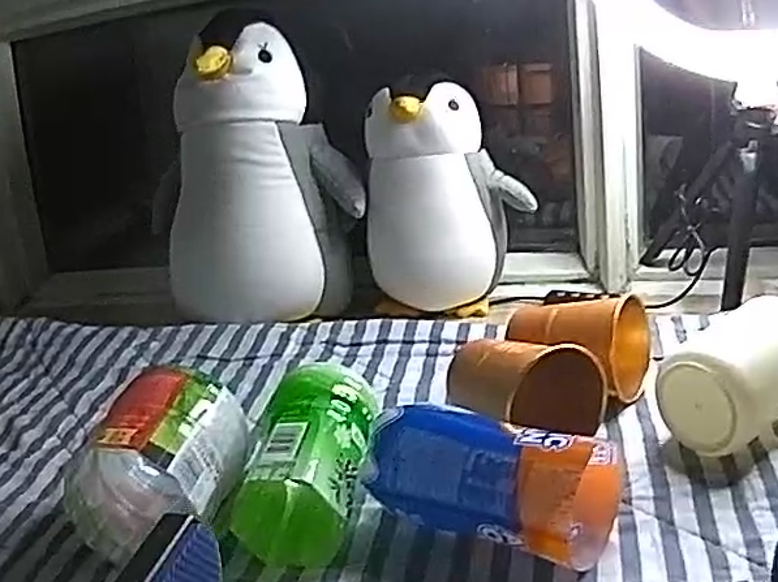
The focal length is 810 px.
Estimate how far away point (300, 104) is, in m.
0.71
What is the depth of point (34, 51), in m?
0.81
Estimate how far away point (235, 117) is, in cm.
68.0
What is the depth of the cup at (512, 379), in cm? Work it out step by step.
Actual size ≈ 10.2 cm
Edges: (449, 371), (606, 393)
Apparent size = √((606 - 449)² + (393 - 371)²) = 159 px
Depth = focal length · actual size / apparent size = 810 · 10.2 / 159 = 52.0 cm
